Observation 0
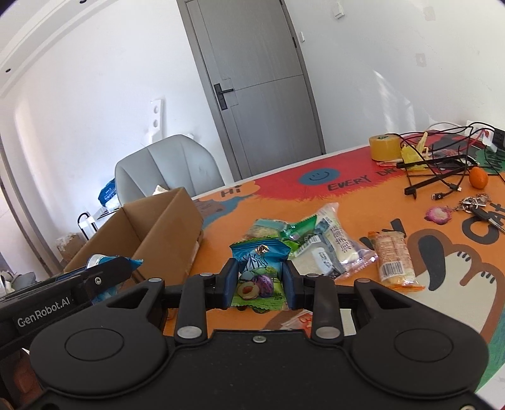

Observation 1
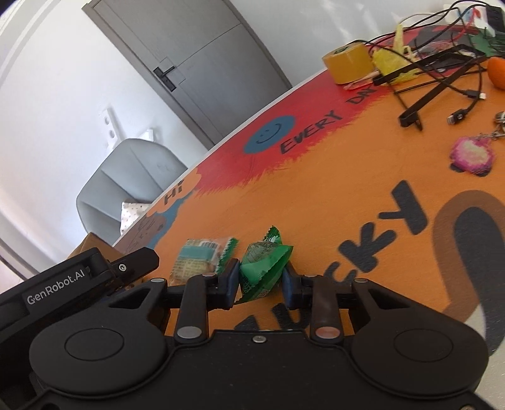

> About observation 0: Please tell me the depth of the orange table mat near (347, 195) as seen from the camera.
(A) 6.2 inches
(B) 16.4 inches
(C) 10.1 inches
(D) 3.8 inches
(B) 16.4 inches
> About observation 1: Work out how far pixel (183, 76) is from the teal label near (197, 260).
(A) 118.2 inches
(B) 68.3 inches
(B) 68.3 inches
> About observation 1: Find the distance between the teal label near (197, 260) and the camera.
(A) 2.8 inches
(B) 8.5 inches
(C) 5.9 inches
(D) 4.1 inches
(B) 8.5 inches
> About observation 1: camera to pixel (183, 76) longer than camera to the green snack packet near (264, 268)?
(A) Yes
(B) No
(A) Yes
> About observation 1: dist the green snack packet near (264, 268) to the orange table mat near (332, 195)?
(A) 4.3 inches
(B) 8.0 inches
(A) 4.3 inches
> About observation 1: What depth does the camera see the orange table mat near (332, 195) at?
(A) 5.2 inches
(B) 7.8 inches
(B) 7.8 inches
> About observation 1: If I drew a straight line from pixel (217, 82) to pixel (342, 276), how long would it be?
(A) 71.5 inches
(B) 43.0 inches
(A) 71.5 inches
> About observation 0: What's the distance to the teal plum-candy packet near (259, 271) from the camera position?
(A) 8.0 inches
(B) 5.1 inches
(B) 5.1 inches
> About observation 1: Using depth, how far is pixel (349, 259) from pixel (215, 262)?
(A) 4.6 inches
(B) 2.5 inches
(A) 4.6 inches
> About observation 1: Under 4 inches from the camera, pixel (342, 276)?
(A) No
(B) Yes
(A) No
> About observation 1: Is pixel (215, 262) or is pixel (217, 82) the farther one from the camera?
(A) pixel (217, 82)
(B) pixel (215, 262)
(A) pixel (217, 82)
